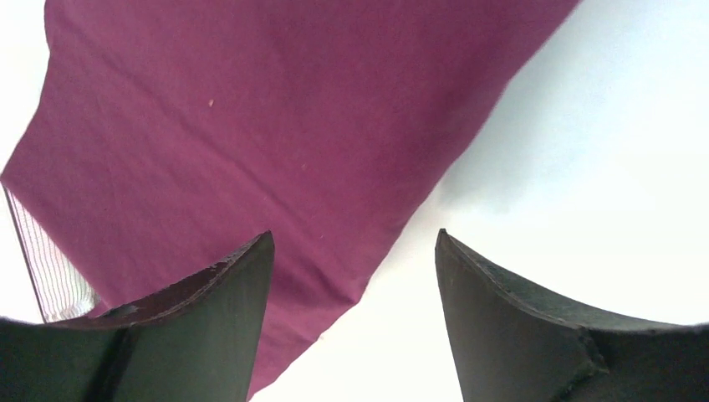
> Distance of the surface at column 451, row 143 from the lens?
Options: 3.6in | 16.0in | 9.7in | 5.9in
5.9in
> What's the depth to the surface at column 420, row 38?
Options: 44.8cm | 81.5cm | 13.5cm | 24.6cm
13.5cm
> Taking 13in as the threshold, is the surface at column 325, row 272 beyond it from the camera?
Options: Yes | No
No
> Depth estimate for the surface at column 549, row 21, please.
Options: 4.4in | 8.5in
4.4in
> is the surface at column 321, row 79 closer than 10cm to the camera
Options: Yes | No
No
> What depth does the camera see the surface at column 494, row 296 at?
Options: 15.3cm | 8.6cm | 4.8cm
8.6cm
